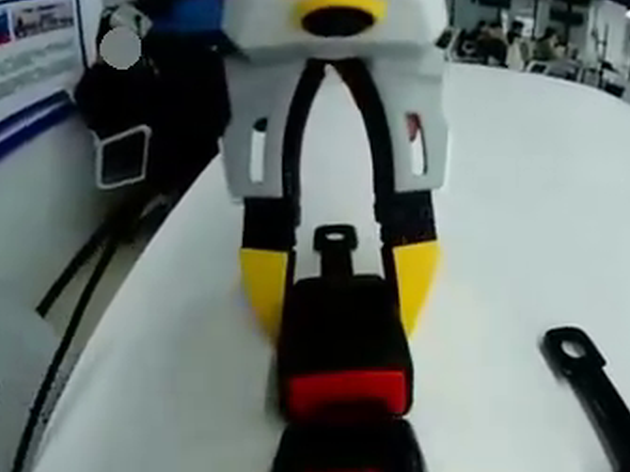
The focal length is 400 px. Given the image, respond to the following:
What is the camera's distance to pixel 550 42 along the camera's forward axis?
4.672 m

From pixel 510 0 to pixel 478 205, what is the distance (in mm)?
6546

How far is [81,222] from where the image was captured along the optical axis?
1.753 metres

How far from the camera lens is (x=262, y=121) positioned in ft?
0.541

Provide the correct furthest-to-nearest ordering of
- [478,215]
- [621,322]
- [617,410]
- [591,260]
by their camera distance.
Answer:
[478,215], [591,260], [621,322], [617,410]

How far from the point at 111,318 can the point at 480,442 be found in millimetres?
208

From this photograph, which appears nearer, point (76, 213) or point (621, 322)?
point (621, 322)

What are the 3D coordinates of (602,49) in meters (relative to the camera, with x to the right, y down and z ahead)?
(4.084, -3.066, 4.291)

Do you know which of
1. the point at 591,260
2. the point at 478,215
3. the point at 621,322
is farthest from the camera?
the point at 478,215

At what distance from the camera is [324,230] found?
265 millimetres

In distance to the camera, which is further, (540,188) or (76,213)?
(76,213)

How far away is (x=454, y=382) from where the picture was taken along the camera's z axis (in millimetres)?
158

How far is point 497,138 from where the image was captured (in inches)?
18.49

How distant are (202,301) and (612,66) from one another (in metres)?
6.473

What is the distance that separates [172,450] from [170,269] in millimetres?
134

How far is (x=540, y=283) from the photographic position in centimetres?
21.4

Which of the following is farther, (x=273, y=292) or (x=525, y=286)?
(x=525, y=286)

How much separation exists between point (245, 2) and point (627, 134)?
0.812m

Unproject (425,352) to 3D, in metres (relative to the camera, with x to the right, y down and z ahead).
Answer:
(0.052, 0.054, 0.175)

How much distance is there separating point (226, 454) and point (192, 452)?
15mm

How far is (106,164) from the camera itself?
159.7 cm

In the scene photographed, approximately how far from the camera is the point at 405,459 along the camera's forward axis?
0.337ft

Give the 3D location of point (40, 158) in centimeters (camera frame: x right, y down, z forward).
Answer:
(-121.5, -40.8, 144.5)
